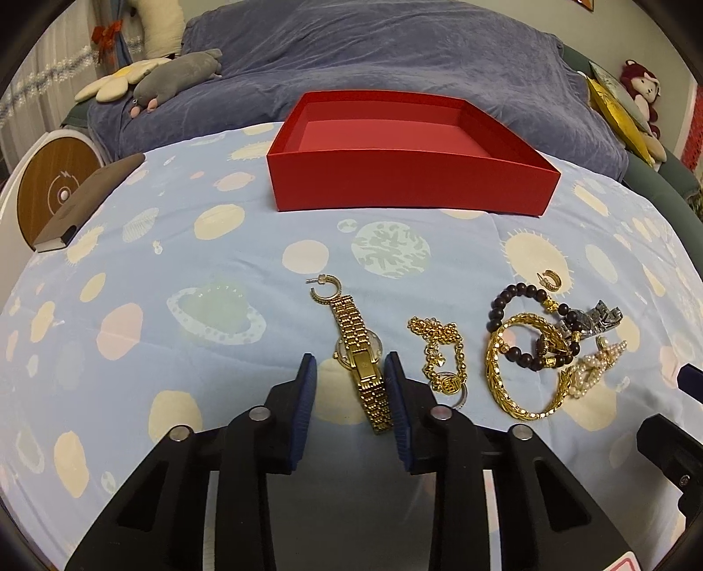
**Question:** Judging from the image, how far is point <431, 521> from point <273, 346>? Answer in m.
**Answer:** 0.113 m

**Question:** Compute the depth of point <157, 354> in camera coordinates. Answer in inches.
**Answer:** 4.9 in

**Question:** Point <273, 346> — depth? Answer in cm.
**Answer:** 13.2 cm

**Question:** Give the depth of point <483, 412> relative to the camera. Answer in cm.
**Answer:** 11.0 cm

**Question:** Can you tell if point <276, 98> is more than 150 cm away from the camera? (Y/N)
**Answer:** N

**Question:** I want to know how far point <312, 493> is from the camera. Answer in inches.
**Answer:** 3.5 in

